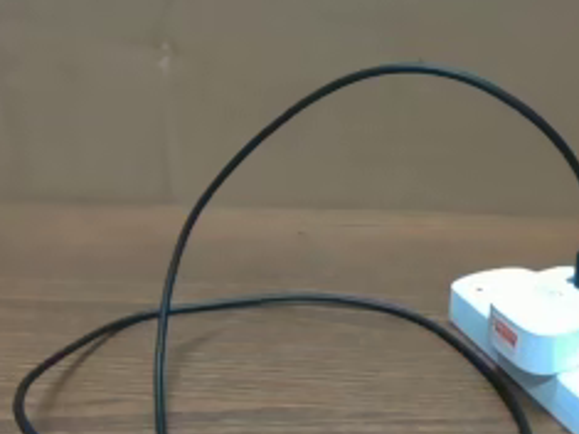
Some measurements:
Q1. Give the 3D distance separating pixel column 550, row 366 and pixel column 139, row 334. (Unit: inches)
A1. About 9.2 inches apart.

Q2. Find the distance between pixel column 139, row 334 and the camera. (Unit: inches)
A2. Depth: 18.7 inches.

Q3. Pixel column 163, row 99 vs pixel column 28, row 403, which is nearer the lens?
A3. Pixel column 28, row 403, it seems.

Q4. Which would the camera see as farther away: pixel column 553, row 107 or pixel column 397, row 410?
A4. Pixel column 553, row 107 is further away.

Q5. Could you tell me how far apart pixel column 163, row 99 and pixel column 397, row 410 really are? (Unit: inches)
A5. Just about 12.9 inches.

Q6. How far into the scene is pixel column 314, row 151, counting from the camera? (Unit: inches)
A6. About 24.6 inches from the camera.

